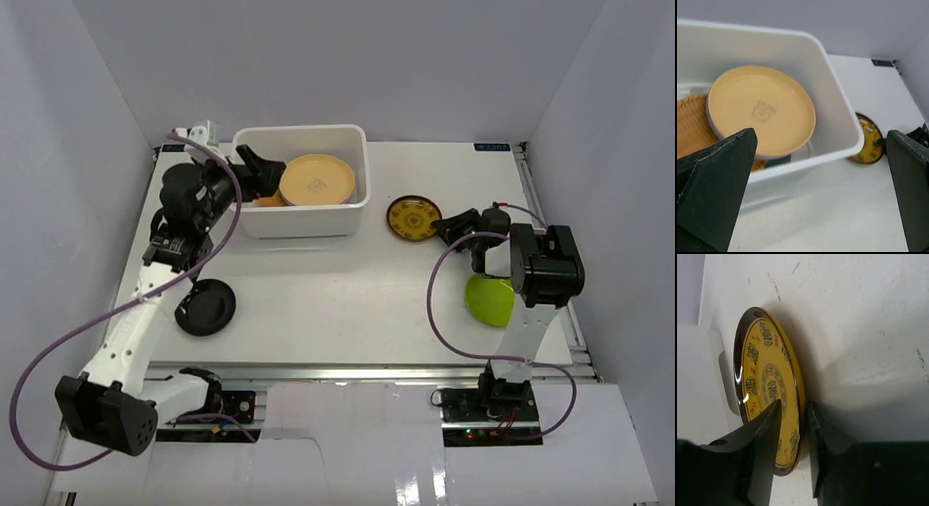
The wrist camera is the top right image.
Input: How far off is the orange plate located at 760,108 from whoever took this picture?
Output: roughly 46.0 cm
Input: To get my fingers lined up with the orange plate located at 760,108, which way and how far do I move sideways?
Output: left: 12.7 cm
